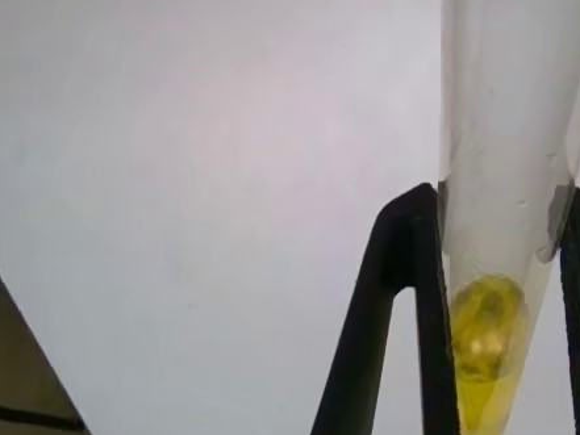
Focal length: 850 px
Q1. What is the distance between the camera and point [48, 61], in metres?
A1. 0.423

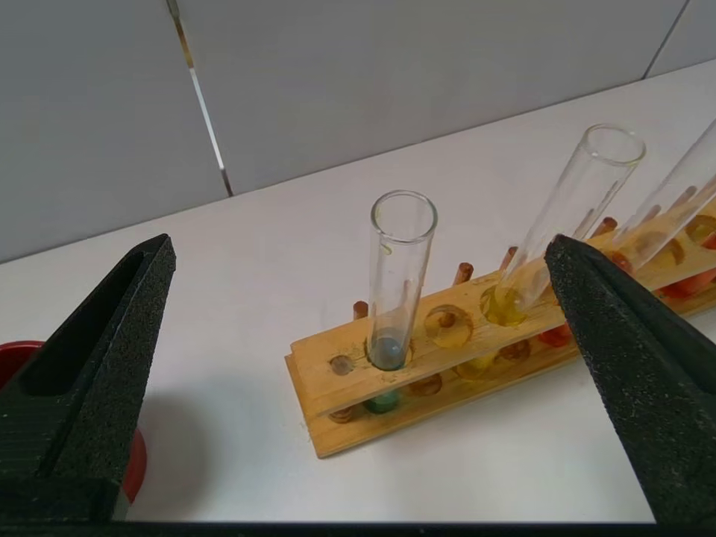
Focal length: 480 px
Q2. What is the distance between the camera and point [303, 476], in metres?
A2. 0.273

